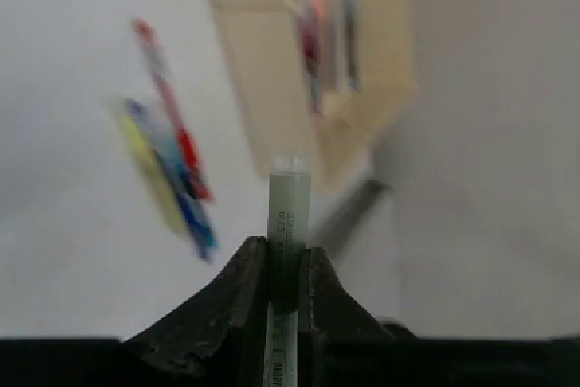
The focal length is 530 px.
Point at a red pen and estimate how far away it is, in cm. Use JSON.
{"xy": [147, 34], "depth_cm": 35.9}
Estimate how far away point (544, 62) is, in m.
0.607
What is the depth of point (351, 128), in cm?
55.1
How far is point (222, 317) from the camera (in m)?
0.089
